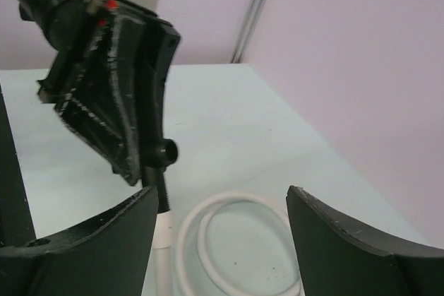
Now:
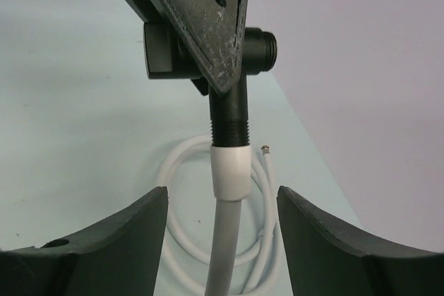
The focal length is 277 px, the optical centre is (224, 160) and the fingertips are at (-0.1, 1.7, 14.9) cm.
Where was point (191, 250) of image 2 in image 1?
[226, 289]
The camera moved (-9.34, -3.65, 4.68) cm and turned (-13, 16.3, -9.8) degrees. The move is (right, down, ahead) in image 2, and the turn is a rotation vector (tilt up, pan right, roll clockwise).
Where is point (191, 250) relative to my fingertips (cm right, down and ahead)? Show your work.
In image 1: (226, 289)
Lens distortion: small
With the camera's turn undone = (226, 289) rotated by (13, -16.3, 9.8) degrees = (132, 215)
Shift in x = 132 - 191 = -59 px
Pixels from centre = 132 - 224 = -92 px
Depth = (focal length * move right - pixels from centre * move ahead) / shift = (277 * (-9.34) - (-92) * 4.68) / (-59) = (-2587.18 - (-430.56)) / (-59) = -2156.62 / (-59) = 36.6 cm
Right of the camera = (x - centre x) * depth / focal length = (191 - 224) * 36.6 / 277 = -4.4 cm
Down from the camera = (y - centre y) * depth / focal length = (250 - 160) * 36.6 / 277 = 11.9 cm
From the fingertips = (right, down, depth) - fingertips = (-4.4, 11.9, 36.6) - (-0.1, 1.7, 14.9) = (-4.3, 10.2, 21.7) cm
Is that point where the fingertips would close? no
